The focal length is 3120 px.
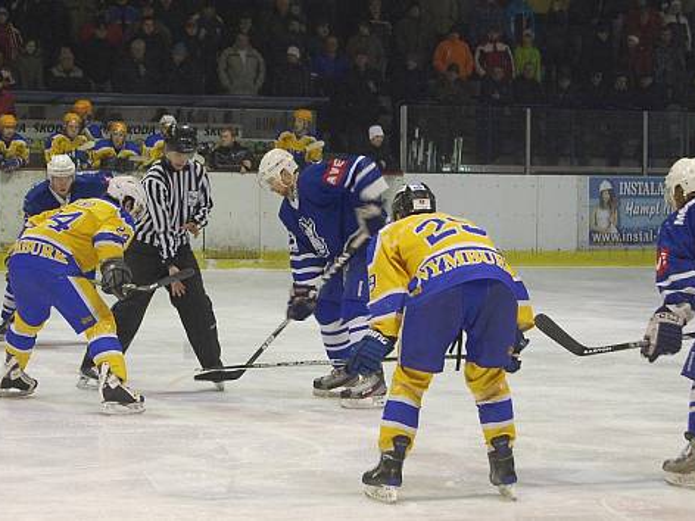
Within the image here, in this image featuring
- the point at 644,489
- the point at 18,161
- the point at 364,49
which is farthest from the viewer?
the point at 364,49

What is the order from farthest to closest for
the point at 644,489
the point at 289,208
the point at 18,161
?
the point at 18,161 > the point at 289,208 > the point at 644,489

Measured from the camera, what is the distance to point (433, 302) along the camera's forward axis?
10.4m

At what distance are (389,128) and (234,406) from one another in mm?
17581

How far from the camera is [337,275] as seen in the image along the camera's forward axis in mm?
15672

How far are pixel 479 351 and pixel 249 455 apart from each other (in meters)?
2.05

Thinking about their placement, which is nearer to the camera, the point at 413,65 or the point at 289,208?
the point at 289,208

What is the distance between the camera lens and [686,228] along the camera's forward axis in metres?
11.2

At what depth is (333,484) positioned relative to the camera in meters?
11.2

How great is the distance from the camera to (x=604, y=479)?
11.5m

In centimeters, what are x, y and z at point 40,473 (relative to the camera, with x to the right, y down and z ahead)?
(-114, 79, 1155)

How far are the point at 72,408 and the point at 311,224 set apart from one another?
1599 mm

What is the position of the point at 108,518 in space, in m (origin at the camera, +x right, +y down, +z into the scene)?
(-0.77, 0.83, 9.96)

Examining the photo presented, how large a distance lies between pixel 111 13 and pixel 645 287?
848cm

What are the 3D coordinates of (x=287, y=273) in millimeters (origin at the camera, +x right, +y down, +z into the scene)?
(-584, 123, 30528)

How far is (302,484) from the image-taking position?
11194mm

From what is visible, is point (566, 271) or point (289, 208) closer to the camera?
point (289, 208)

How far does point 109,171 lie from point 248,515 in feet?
65.8

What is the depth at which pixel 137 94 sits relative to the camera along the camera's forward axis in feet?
109

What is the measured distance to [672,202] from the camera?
11837 millimetres

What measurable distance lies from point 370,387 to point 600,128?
17.7 metres

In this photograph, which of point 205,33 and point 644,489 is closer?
point 644,489

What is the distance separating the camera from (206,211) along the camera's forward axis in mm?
16511
